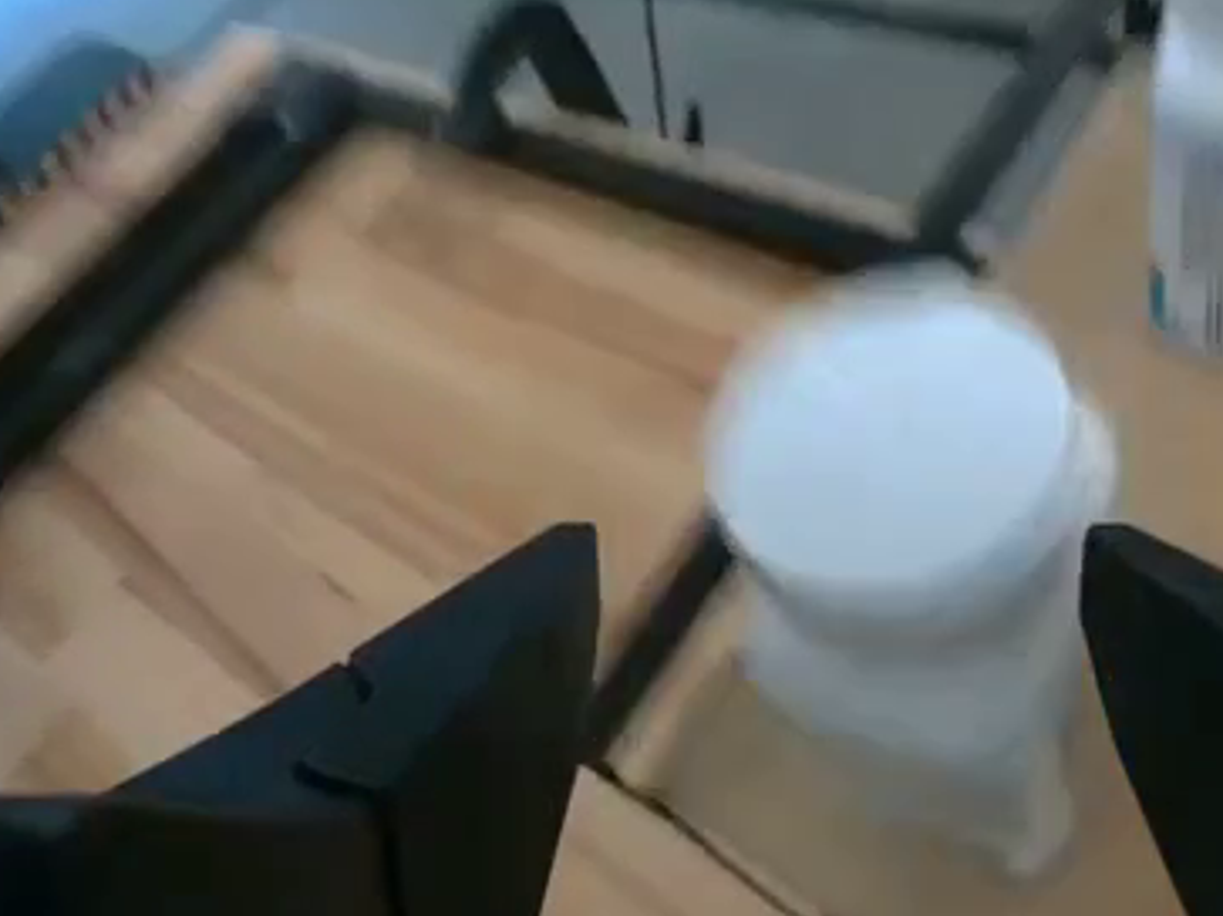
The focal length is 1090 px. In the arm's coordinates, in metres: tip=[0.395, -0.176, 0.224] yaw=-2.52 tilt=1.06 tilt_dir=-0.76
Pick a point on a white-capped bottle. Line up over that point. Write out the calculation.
White-capped bottle: pixel (901, 557)
Going straight down, the gripper lands at: (855, 565)
Gap right in the picture ≈ 0.004 m
Gap up in the picture ≈ -0.001 m
Picture right, in the arm's axes = (cos(yaw), sin(yaw)) = (cos(-2.52), sin(-2.52)) = (-0.813, -0.582)
Picture up, in the arm's axes = (-sin(yaw), cos(yaw)) = (0.582, -0.813)
Move = gap right × picture right + gap up × picture up = 0.004 × (-0.813, -0.582) + (-0.001) × (0.582, -0.813) = (-0.004, -0.002) m
New position = tip + move = (0.395, -0.176) + (-0.004, -0.002) = (0.391, -0.178) m
Length of the move = √((-0.004)² + (-0.002)²) = 0.004 m
Lined up already (within 0.02 m)? 0.004 < 0.02, so yes
